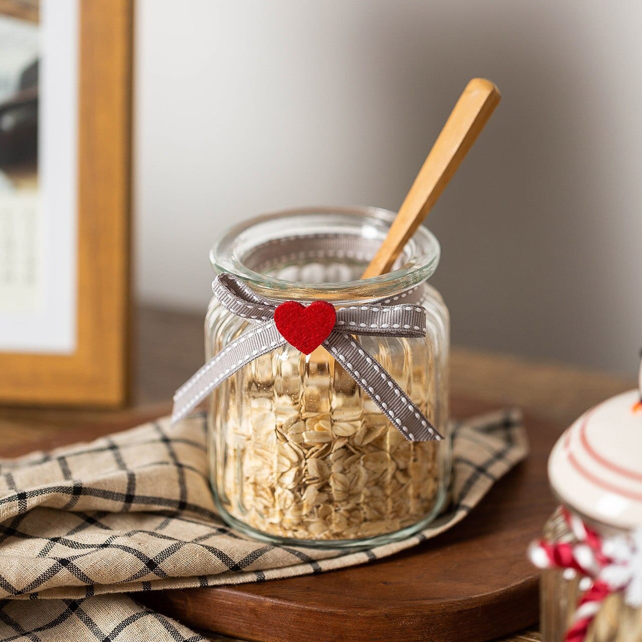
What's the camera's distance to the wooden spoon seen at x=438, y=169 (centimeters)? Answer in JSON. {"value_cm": 48.6}
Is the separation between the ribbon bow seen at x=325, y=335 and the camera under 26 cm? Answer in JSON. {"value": false}
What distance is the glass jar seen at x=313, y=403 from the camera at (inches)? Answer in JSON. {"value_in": 18.9}
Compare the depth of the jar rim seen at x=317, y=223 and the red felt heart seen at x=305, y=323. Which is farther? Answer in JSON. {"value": "jar rim"}
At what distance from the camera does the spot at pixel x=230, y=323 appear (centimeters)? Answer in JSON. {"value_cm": 50.7}
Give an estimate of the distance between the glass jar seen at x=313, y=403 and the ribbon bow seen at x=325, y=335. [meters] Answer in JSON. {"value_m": 0.029}
